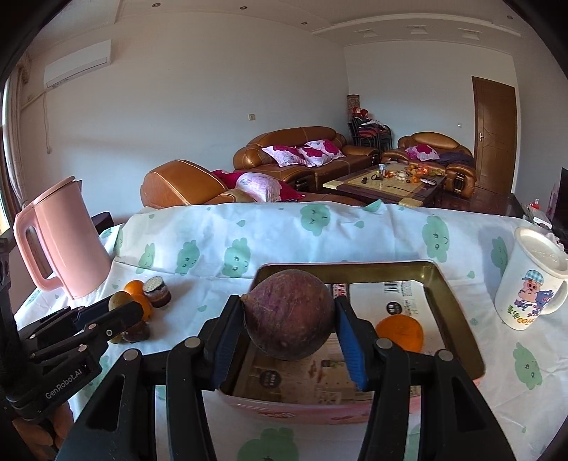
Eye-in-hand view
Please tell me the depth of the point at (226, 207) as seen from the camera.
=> 35.3 centimetres.
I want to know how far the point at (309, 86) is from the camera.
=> 294.0 centimetres.
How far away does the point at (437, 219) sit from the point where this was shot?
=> 25.5 centimetres.
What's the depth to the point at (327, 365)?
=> 17.1 centimetres.
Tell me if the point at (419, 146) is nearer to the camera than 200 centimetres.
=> No.
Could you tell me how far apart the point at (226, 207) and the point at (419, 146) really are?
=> 360.8 centimetres.
